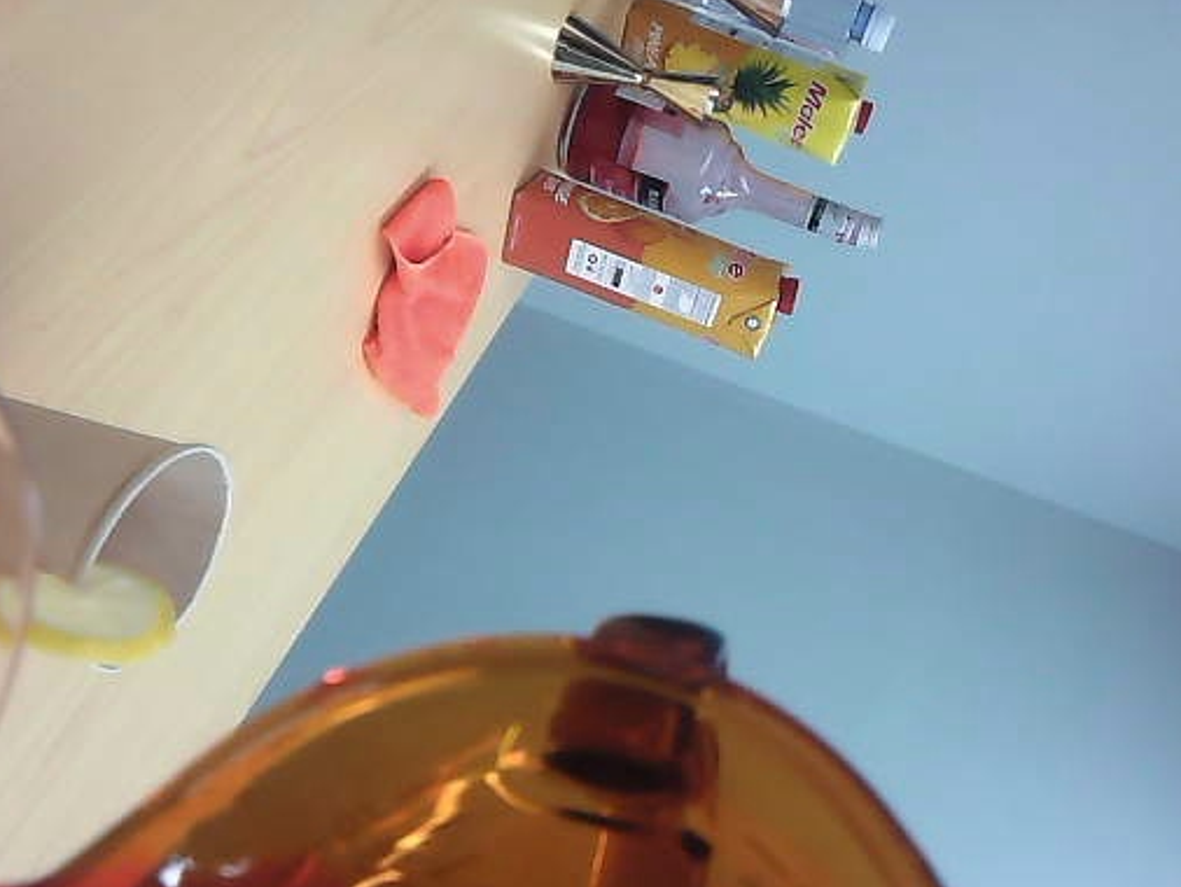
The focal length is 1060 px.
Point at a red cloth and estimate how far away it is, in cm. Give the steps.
Location: (435, 281)
Opposite edges: (409, 407), (445, 181)
Size in pixels = sqrt((445 - 409)**2 + (407 - 181)**2) = 229 px
True size ~ 16.2 cm
Distance from the camera = focal length * true size / size in pixels = 1060 * 16.2 / 229 = 75.0 cm
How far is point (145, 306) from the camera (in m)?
0.44
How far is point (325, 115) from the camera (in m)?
0.52
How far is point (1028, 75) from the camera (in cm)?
190.7
